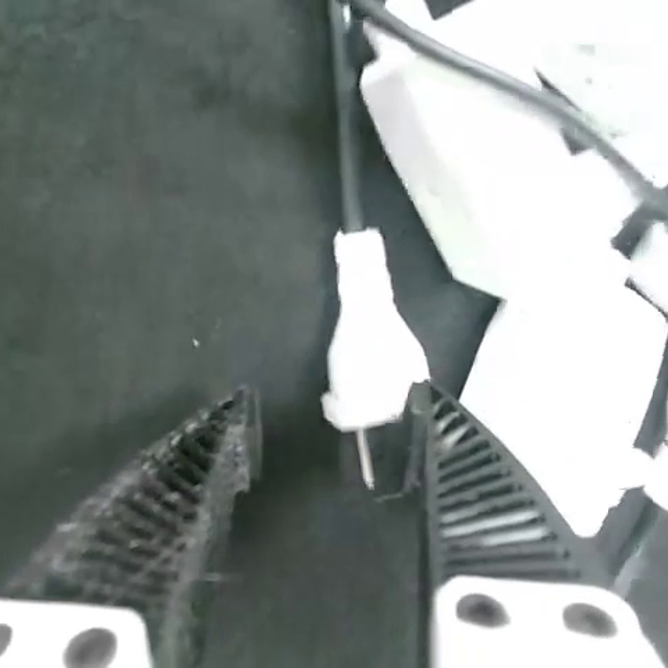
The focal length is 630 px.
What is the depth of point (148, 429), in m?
0.132
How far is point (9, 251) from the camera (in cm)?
11.7
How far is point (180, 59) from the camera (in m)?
0.117
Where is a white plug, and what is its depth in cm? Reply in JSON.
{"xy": [376, 355], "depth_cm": 13.3}
